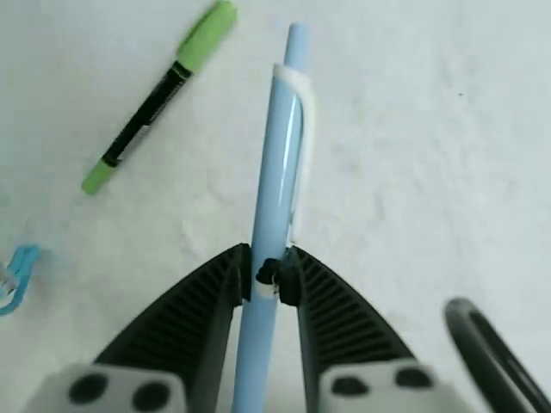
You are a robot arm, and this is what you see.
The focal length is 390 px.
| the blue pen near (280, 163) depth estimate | 13.3 cm. |
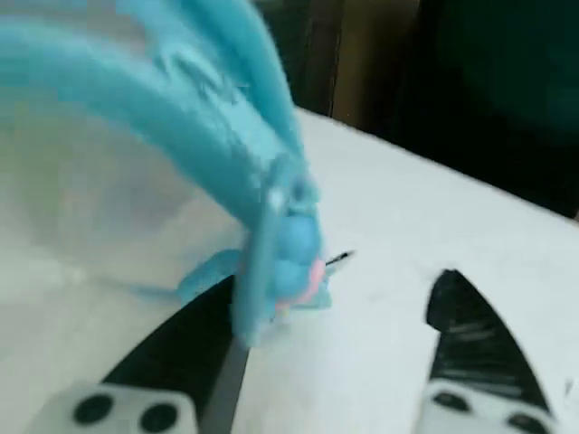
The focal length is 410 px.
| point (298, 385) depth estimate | 22.1 cm. |
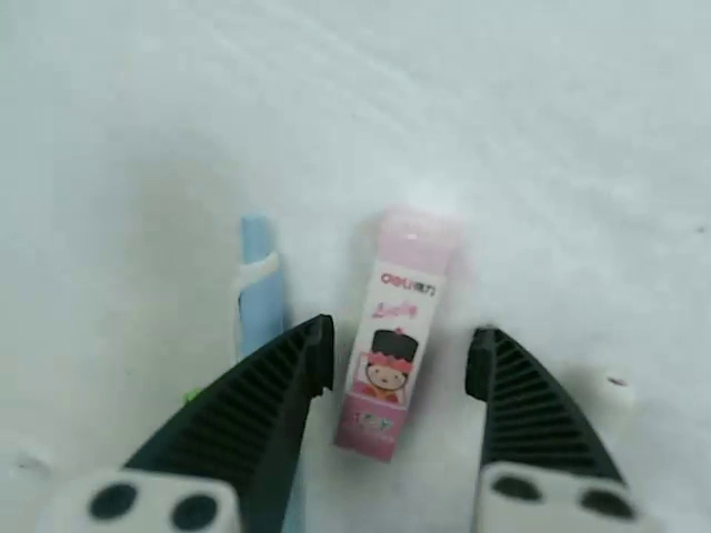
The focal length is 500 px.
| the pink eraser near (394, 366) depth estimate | 13.7 cm. |
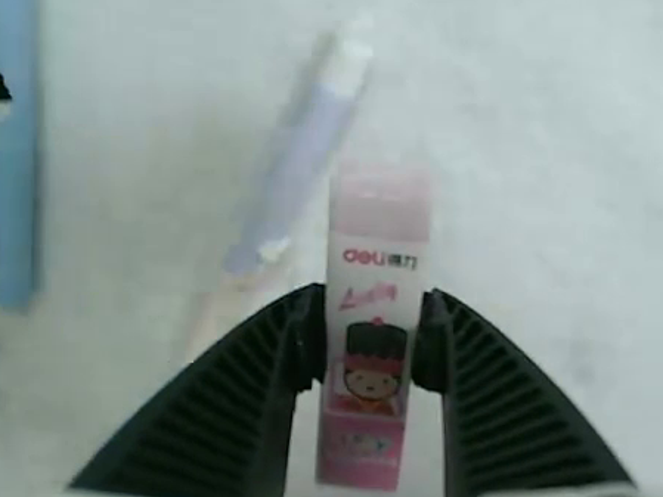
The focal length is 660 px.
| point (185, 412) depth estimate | 10.1 cm. |
